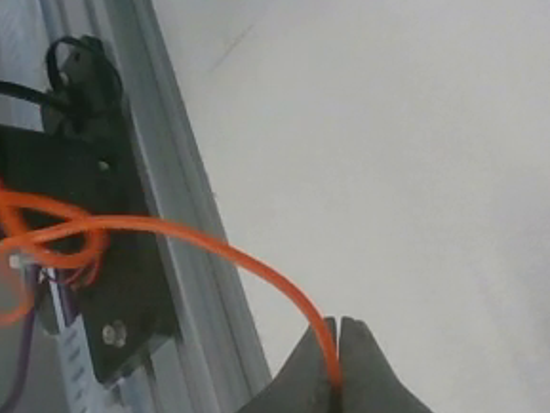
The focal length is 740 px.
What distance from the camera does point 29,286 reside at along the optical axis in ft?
1.59

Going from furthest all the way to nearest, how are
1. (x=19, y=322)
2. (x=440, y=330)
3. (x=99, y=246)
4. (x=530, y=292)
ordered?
(x=19, y=322), (x=99, y=246), (x=440, y=330), (x=530, y=292)

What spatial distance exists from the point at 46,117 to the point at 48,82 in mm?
32

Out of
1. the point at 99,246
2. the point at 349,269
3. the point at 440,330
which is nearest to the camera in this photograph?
the point at 440,330

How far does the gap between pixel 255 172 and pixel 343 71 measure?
0.06 metres

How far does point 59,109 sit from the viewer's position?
43.3cm

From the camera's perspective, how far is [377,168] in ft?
0.90

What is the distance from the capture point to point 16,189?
36.4cm

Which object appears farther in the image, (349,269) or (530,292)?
(349,269)

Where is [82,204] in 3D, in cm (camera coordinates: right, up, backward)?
(-9.6, 0.0, -38.4)

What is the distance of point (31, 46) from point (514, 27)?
38.4cm

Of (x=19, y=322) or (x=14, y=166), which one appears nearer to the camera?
(x=14, y=166)

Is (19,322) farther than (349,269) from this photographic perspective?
Yes

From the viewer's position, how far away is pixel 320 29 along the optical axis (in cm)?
31.0

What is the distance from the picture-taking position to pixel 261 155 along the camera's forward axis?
0.33m

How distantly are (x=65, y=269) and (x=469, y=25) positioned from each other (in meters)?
0.26

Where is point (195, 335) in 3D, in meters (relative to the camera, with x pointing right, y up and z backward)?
(-0.037, -0.061, -0.348)

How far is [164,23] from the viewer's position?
40.8 centimetres

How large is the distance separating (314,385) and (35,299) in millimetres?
407

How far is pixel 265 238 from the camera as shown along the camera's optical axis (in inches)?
12.56

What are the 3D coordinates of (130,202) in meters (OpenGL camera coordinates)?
(-0.073, 0.001, -0.390)

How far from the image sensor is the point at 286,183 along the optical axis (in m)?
0.31

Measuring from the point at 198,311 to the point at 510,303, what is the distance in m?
0.17
